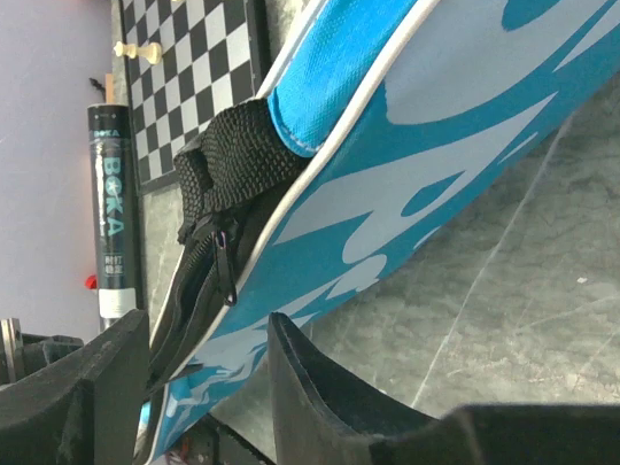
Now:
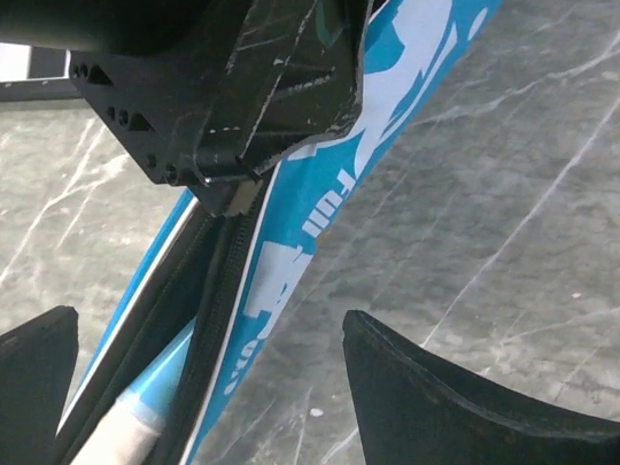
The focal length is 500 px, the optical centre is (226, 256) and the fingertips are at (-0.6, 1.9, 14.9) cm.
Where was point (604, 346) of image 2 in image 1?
[618, 334]
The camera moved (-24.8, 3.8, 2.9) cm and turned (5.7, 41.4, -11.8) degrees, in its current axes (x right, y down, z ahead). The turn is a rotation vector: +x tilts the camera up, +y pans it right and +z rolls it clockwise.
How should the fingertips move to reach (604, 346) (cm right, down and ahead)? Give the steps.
In image 1: (618, 334)
Lens distortion: small
Without the rotation = (618, 334) rotated by (-5.7, -41.4, 11.8) degrees = (179, 396)
Shift in x = 179 - 604 = -425 px
Pixels from centre = 179 - 226 = -47 px
Depth = (focal length * move right - pixels from centre * move ahead) / shift = (500 * (-24.8) - (-47) * 2.9) / (-425) = (-12400 - (-136.3)) / (-425) = -12263.7 / (-425) = 28.9 cm
Right of the camera ~ 22.2 cm
Down from the camera ~ 5.3 cm
From the fingertips = (right, down, depth) - fingertips = (22.2, 5.3, 28.9) - (-0.6, 1.9, 14.9) = (22.8, 3.4, 14.0) cm
Between the fingers? no
